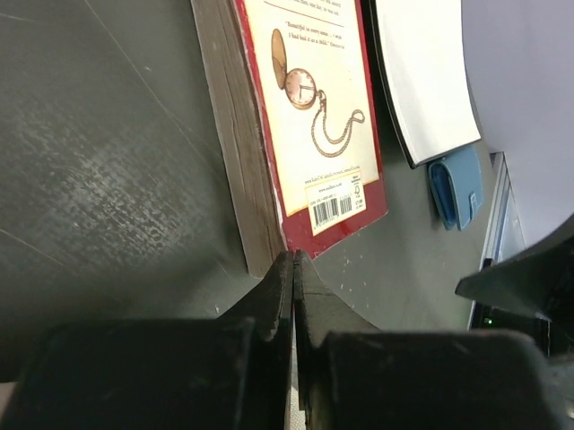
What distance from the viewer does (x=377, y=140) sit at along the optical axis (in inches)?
9.56

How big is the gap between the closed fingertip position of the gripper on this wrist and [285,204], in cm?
3.0

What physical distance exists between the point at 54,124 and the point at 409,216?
0.277 meters

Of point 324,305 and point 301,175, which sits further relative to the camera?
point 301,175

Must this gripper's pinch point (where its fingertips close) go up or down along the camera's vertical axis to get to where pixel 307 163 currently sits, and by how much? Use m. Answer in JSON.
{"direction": "up", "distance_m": 0.046}

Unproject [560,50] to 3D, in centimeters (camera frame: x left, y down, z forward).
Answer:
(-34.6, -21.2, 44.6)

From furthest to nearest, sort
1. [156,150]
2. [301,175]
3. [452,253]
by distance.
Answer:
1. [452,253]
2. [301,175]
3. [156,150]

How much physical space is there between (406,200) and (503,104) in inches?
13.90

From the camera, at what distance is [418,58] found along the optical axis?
11.82 inches

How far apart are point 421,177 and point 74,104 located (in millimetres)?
297

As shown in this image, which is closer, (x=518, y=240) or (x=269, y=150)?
(x=269, y=150)

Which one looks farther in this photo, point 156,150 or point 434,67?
point 434,67

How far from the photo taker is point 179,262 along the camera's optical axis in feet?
0.473

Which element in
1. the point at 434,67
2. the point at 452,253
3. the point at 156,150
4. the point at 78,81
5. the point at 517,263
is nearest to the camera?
the point at 78,81

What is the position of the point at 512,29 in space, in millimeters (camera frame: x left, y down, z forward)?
(-284, -240, 446)

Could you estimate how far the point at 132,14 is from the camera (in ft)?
0.429

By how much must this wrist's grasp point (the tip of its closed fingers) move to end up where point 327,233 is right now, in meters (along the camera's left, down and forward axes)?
(-0.019, -0.009, 0.047)

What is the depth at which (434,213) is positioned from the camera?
363mm

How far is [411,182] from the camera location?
1.047ft

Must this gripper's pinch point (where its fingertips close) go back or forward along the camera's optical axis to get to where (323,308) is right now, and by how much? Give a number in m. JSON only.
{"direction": "back", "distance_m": 0.063}

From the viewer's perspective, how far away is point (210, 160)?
0.514 ft

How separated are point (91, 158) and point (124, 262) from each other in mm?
39

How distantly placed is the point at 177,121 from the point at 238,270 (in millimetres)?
73

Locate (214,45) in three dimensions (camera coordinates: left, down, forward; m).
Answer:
(0.033, -0.073, 0.148)

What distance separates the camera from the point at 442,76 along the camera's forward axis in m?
0.343

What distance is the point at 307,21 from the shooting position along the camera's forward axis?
0.184 meters

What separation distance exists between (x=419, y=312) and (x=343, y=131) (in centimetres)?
20.6
